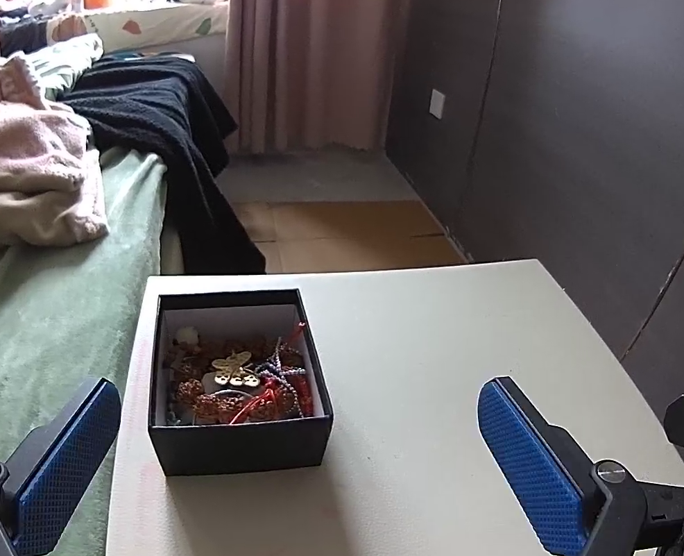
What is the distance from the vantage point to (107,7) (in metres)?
1.360

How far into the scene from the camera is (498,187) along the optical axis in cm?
108.7

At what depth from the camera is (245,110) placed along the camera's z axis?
1521 mm

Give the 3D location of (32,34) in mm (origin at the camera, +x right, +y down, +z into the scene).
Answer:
(-1220, -976, 1168)

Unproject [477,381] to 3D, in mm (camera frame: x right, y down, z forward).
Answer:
(114, 86, 336)

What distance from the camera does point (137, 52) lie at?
4.430ft

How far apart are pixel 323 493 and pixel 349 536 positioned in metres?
0.034

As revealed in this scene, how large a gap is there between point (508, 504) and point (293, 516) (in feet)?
0.474

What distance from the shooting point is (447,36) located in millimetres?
1219

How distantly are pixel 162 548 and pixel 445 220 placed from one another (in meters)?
1.322

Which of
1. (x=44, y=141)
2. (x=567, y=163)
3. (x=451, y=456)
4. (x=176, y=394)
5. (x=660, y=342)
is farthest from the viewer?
(x=567, y=163)

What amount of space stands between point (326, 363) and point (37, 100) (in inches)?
22.98

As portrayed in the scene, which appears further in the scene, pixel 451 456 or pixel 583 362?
pixel 583 362

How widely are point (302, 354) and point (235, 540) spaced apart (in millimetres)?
136

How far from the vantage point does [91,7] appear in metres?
1.387

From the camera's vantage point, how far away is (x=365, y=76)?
1552 mm

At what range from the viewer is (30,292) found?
341 millimetres

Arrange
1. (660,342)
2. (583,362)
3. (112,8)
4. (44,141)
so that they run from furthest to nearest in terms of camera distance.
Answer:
(112,8), (660,342), (44,141), (583,362)

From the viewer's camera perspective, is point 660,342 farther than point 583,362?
Yes

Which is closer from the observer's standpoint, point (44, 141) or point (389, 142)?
point (44, 141)

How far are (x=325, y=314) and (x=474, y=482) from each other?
194mm

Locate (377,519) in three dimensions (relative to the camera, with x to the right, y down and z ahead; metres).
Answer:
(0.026, 0.151, 0.236)

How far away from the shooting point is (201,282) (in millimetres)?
393
